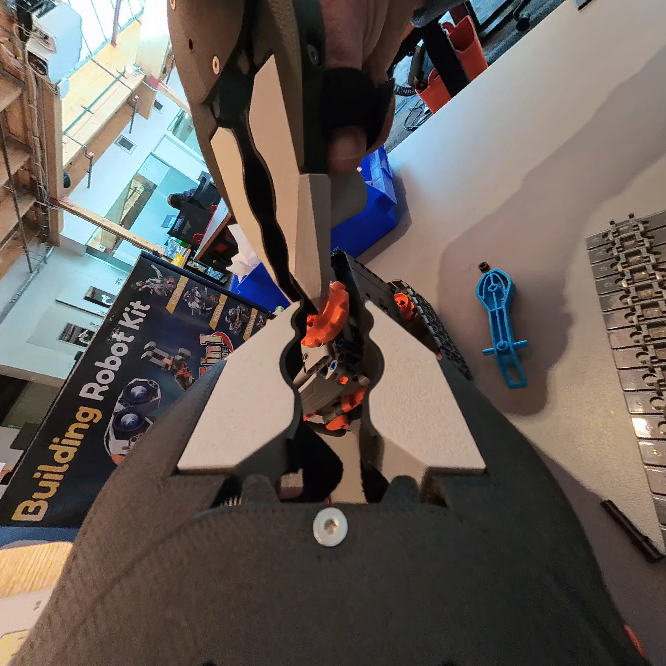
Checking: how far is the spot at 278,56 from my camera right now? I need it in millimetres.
100 millimetres, roughly.
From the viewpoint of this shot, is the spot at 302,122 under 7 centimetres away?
no
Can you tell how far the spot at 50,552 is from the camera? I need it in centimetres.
The camera is 19.2 centimetres from the spot at 50,552.
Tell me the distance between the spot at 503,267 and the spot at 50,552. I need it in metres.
About 0.396 metres.
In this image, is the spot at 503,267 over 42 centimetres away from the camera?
no
